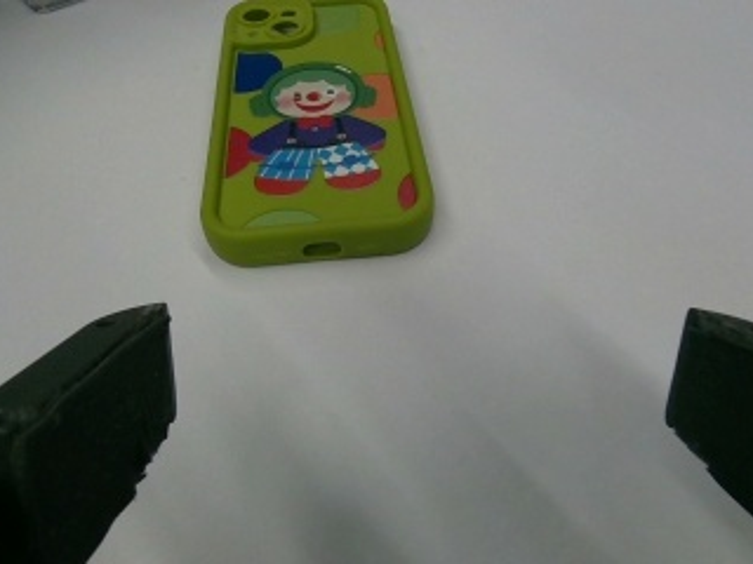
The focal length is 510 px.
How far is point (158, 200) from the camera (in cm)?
18.3
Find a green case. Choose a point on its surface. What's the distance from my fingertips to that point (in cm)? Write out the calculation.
Where the fingertips would meet: at (409, 311), depth ≈ 11.2 cm
Green case: at (318, 184), depth ≈ 17.0 cm
Forward = object depth - fingertip depth = 17.0 - 11.2 = 5.8 cm
Right of the fingertips ≈ -2.6 cm
Down from the fingertips ≈ -3.9 cm
Straight-line distance = √(forward² + right² + down²) = √(5.8² + (-2.6)² + (-3.9)²) = 7.5 cm
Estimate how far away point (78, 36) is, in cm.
25.1
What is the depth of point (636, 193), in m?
0.180
